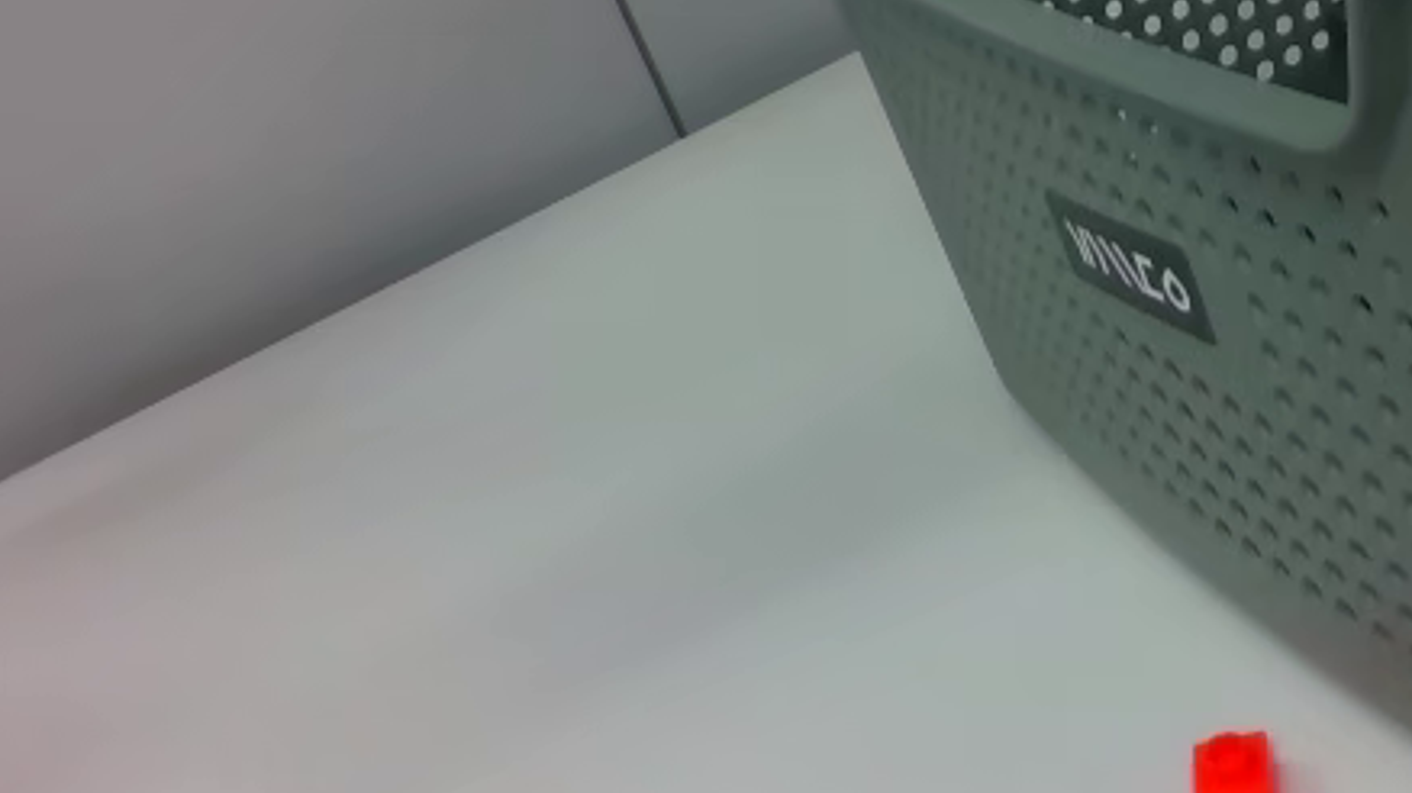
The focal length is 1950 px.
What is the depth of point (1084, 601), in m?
0.461
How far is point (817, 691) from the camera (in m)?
0.467
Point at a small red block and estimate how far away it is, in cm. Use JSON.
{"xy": [1239, 778], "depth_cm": 38.8}
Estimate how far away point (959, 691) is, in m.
0.450
